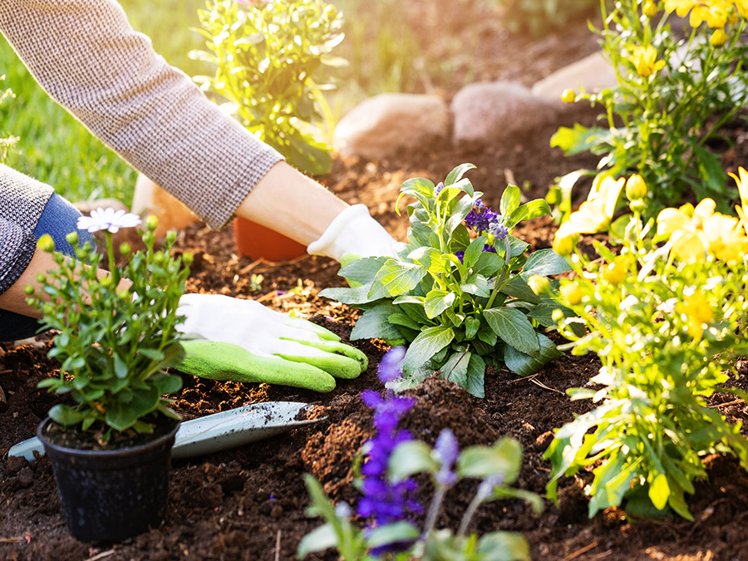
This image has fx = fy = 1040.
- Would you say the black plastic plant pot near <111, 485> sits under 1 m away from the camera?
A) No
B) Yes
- B
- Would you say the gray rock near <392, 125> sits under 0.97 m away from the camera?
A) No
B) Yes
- A
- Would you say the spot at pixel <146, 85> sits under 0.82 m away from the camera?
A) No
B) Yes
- A
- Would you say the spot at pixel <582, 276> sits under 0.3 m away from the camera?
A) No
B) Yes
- A
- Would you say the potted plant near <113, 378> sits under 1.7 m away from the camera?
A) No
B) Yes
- B
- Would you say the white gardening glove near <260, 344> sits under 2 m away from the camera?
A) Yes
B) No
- A
